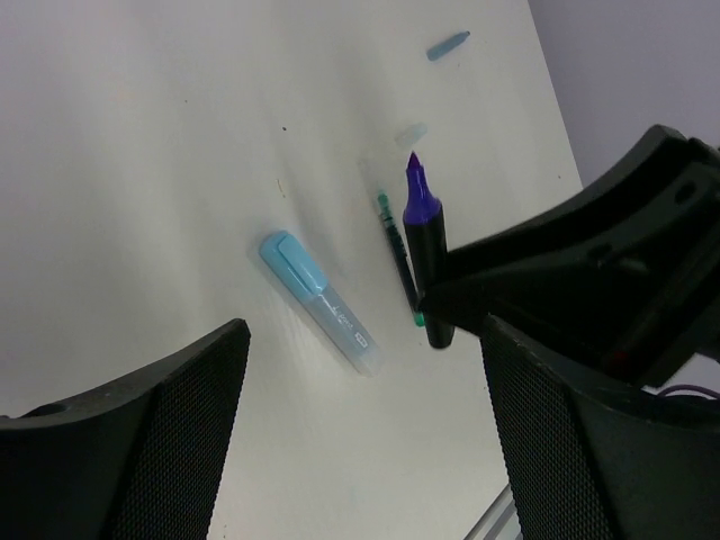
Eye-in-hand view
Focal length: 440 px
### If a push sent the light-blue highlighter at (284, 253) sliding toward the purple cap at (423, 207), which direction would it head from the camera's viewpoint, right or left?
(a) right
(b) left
(a)

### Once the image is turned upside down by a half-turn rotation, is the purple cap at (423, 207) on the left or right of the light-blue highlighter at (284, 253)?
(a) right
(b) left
(b)

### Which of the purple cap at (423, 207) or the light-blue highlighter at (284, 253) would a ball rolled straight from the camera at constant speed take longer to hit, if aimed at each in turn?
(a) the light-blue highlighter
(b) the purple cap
(a)

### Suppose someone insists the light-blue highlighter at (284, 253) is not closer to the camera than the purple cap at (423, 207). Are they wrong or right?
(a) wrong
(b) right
(b)

